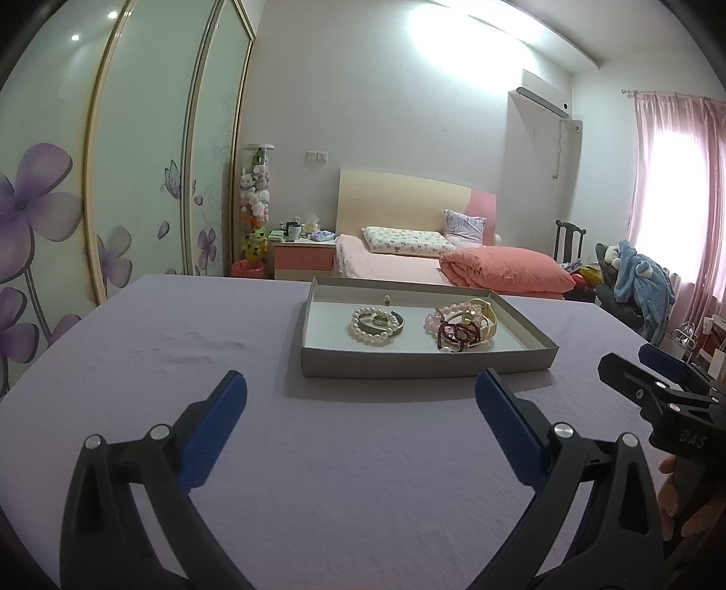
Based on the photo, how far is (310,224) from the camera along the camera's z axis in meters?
2.134

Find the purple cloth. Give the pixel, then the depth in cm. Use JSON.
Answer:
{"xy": [317, 453], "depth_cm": 19.1}

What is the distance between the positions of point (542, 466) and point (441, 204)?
2466 millimetres

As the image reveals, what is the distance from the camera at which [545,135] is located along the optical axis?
85.62 inches

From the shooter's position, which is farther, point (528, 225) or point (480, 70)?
point (528, 225)

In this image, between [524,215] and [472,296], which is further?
[524,215]

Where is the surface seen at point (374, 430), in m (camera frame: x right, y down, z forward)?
(0.010, 0.115, 0.220)

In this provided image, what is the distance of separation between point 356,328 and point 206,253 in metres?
1.663

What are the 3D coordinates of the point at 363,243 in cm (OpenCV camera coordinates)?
(1.0, -40.0, 209.4)

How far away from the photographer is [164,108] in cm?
79.5

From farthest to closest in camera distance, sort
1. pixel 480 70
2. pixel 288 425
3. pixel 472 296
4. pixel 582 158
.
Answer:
pixel 582 158, pixel 480 70, pixel 472 296, pixel 288 425

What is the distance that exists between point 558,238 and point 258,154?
9.151 ft

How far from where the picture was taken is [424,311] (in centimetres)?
44.8

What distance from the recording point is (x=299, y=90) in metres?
1.795

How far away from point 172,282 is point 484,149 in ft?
8.789

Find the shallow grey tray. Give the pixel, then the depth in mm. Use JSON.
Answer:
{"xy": [427, 362], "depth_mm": 278}

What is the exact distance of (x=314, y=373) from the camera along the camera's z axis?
0.892ft

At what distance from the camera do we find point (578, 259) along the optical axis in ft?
7.060

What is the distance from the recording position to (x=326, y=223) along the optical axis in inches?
89.49
